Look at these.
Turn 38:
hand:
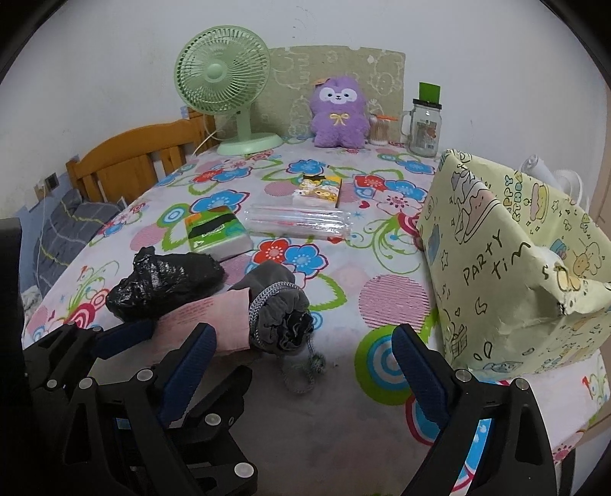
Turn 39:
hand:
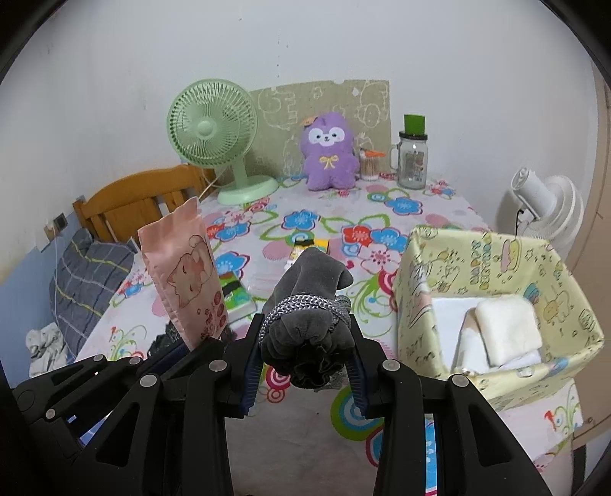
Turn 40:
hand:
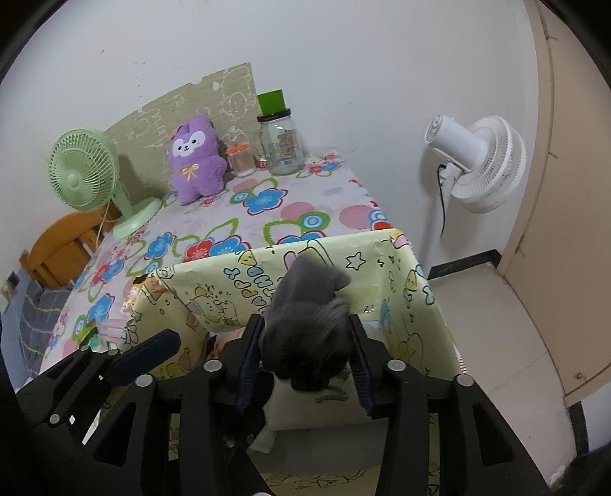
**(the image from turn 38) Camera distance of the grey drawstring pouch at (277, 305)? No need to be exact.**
12 centimetres.

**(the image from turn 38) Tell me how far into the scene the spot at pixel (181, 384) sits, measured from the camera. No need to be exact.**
7 centimetres.

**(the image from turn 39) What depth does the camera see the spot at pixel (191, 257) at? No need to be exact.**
10 centimetres.

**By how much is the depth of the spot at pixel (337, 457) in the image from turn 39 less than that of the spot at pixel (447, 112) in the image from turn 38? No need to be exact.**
34 centimetres.

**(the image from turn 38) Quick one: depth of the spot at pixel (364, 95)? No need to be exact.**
51 centimetres.

